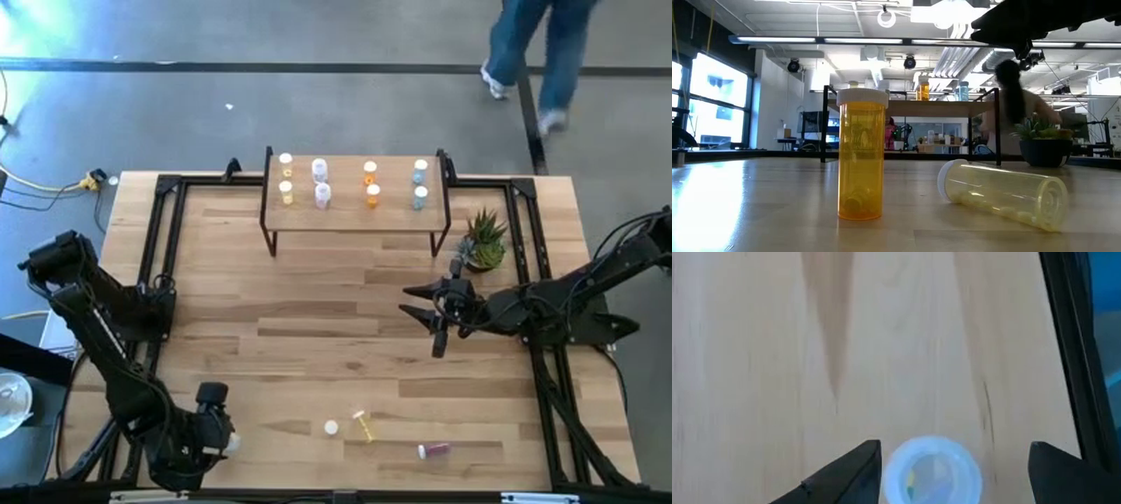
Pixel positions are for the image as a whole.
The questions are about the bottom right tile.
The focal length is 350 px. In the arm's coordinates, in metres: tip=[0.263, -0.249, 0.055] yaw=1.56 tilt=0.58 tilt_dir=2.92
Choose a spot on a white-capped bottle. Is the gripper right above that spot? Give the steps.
White-capped bottle: pixel (932, 483)
Where the gripper would land: (959, 459)
Gap right in the image ≈ -0.009 m
Gap up in the image ≈ -0.008 m
Image right, in the arm's axes = (cos(yaw), sin(yaw)) = (cos(1.56), sin(1.56)) = (0.011, 1.000)
Image up, in the arm's axes = (-sin(yaw), cos(yaw)) = (-1.000, 0.011)
Move = gap right * image right + gap up * image up = -0.009 * (0.011, 1.000) + (-0.008) * (-1.000, 0.011) = (0.008, -0.009) m
Target = tip + move = (0.263, -0.249) + (0.008, -0.009) = (0.271, -0.258) m
Distance to move = sqrt(0.008^2 + (-0.009)^2) = 0.012 m
Lined up (within 0.02 m)? 0.012 < 0.02, so yes
